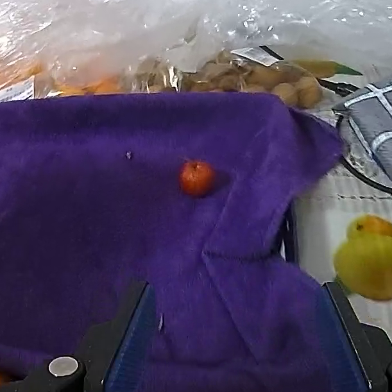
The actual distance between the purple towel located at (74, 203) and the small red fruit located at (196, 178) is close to 0.09m.
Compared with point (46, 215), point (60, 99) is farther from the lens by 0.04m.
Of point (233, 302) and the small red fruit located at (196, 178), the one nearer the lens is point (233, 302).
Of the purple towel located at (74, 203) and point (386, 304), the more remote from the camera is the purple towel located at (74, 203).
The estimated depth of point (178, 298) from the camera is 0.21m.
